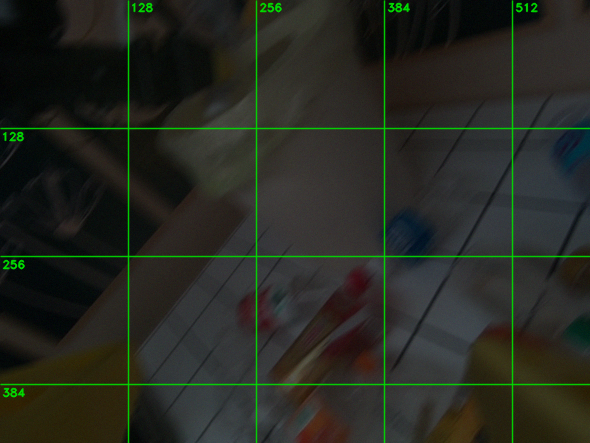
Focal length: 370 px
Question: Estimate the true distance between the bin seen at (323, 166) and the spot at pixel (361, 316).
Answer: 17.3 centimetres

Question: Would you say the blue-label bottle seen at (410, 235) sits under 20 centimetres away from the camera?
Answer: Nope

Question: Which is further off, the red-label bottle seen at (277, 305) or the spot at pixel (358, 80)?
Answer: The red-label bottle seen at (277, 305)

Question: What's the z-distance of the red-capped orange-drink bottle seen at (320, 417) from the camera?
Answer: 36.1 centimetres

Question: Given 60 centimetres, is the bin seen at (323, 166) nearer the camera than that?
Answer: Yep

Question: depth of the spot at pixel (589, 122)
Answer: 37.3 centimetres

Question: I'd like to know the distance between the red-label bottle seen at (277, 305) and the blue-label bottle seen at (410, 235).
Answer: 20.0 centimetres

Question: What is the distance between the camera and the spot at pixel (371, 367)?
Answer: 38.2 centimetres

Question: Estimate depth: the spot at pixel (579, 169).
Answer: 36.7 centimetres

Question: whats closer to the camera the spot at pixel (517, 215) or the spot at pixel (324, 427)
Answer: The spot at pixel (324, 427)

